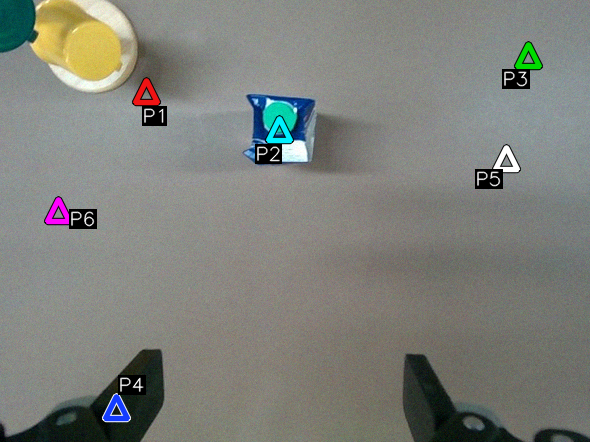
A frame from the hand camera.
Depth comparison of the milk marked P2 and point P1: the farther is point P1.
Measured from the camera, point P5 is 60.2 centimetres away.
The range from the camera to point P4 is 11.8 centimetres.
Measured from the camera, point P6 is 64.5 centimetres away.
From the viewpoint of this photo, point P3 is 57.6 centimetres away.
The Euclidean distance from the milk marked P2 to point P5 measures 38.5 centimetres.
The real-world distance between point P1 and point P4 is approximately 57.3 centimetres.
